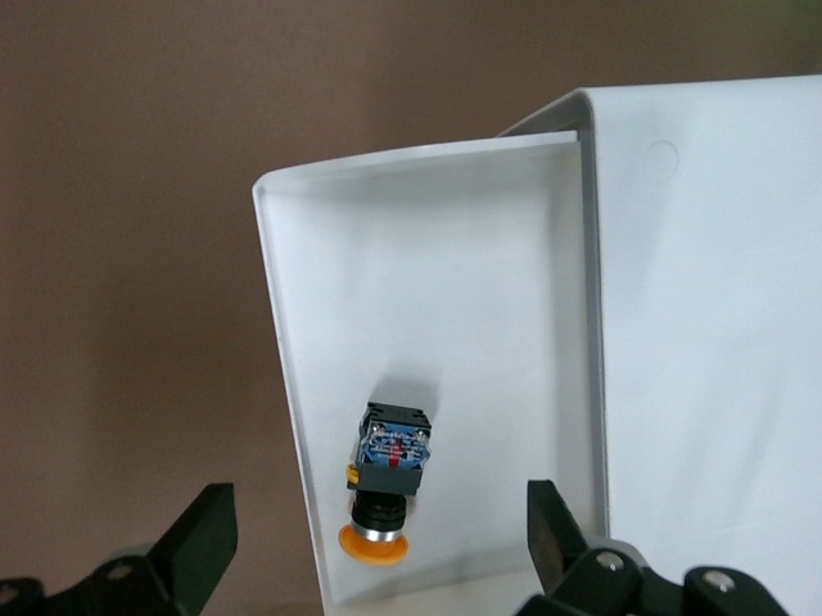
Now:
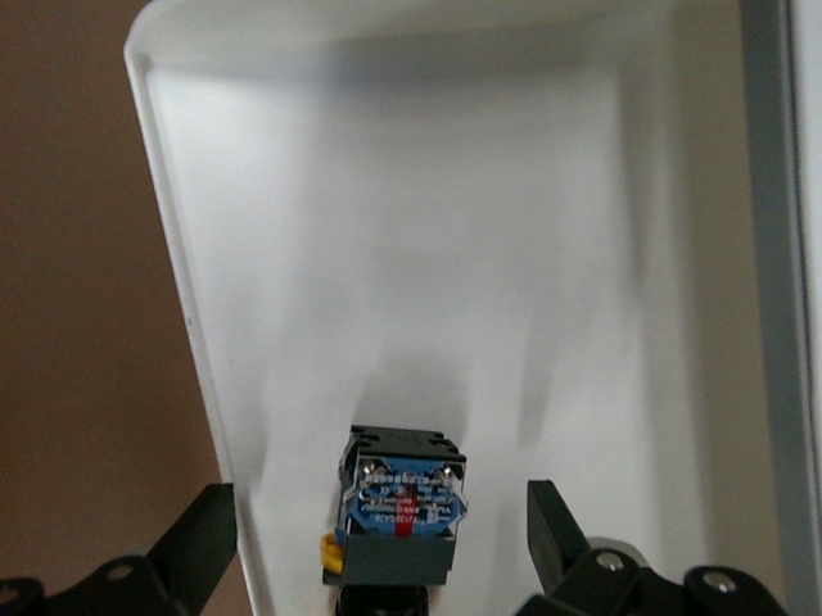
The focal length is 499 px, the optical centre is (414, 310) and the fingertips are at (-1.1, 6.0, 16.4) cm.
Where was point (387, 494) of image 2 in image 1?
[385, 442]
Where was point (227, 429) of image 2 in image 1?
[296, 399]
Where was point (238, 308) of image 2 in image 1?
[308, 331]
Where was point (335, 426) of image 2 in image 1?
[358, 401]
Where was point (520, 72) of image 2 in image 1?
[484, 192]
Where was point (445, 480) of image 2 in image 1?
[418, 438]
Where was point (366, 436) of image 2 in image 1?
[376, 409]
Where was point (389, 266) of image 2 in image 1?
[398, 309]
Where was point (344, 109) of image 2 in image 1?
[377, 216]
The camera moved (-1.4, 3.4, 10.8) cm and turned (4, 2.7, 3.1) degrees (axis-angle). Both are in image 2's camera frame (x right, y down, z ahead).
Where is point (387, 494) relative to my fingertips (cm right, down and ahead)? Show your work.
Same point in image 1: (385, 442)
Lens distortion: small, but the point shifts too little to triangulate reliably
Estimated depth ≈ 14.2 cm
Right of the camera = (x - centre x) × depth / focal length = (387 - 414) × 14.2 / 499 = -0.8 cm
Down from the camera = (y - centre y) × depth / focal length = (494 - 310) × 14.2 / 499 = 5.2 cm
Offset = (right, down, depth) - fingertips = (-0.8, 5.2, 14.2) - (-1.1, 6.0, 16.4) = (0.3, -0.8, -2.2) cm
Would the fingertips close on that exact spot? yes
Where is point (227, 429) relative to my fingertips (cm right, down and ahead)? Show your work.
Same point in image 1: (296, 399)
Lens distortion: small
Corrected for the turn = (296, 399) rotated by (-4, -2.7, -3.1) degrees = (275, 444)
Disparity in x = 275 - 227 = 48 px
Pixels from centre = 275 - 414 = -139 px
Depth = (focal length × move right - pixels from centre × move ahead) / disparity = (499 × (-1.4) - (-139) × 10.8) / 48 = (-698.6 - (-1501.2)) / 48 = 802.6 / 48 = 16.7 cm
Right of the camera = (x - centre x) × depth / focal length = (227 - 414) × 16.7 / 499 = -6.3 cm
Down from the camera = (y - centre y) × depth / focal length = (429 - 310) × 16.7 / 499 = 4.0 cm
Offset = (right, down, depth) - fingertips = (-6.3, 4.0, 16.7) - (-1.1, 6.0, 16.4) = (-5.2, -2.0, 0.3) cm
Would the fingertips close on that exact spot? no
